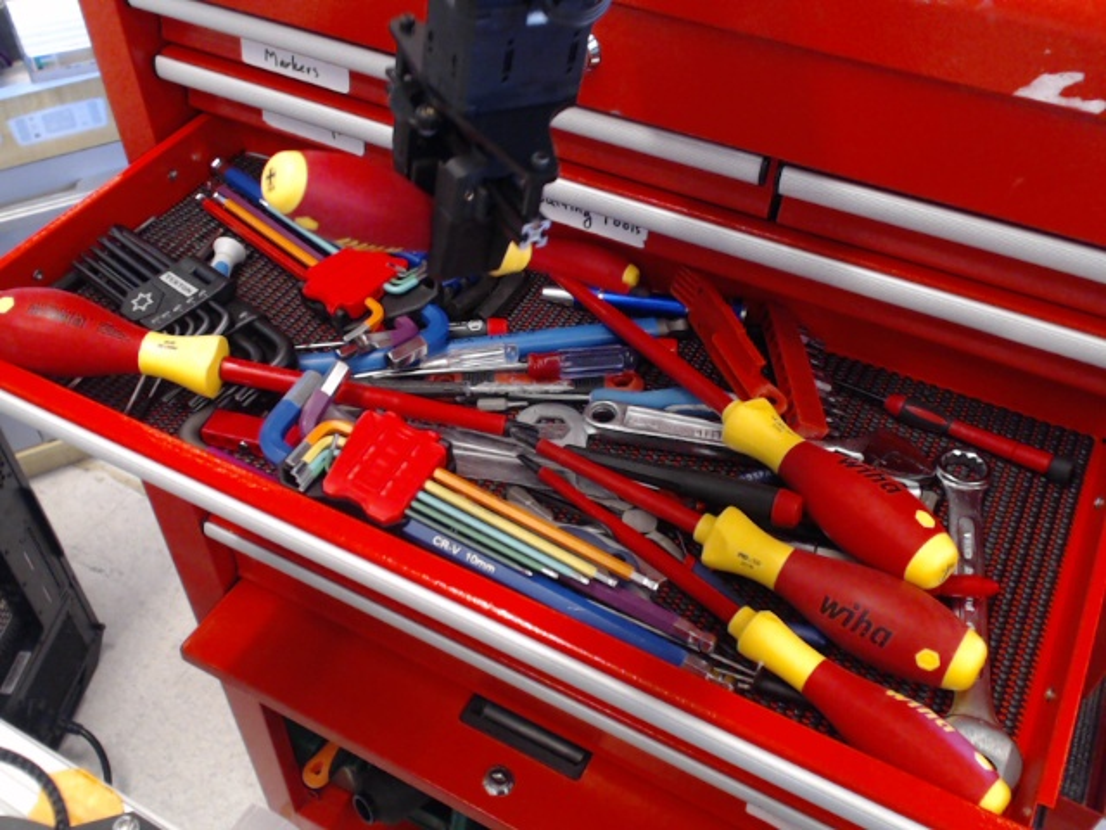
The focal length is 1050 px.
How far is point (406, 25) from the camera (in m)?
0.358
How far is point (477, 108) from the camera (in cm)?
32.4
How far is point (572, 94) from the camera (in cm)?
33.9
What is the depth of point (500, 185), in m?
0.331
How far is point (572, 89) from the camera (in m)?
0.338
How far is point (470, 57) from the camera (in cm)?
31.0
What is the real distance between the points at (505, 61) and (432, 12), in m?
0.027
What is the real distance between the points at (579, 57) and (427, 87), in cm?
4.9
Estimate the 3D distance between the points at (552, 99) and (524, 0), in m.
0.037
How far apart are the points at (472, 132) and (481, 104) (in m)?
0.011
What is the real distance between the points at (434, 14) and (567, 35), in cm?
4.1
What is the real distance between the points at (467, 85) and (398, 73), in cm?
6.5
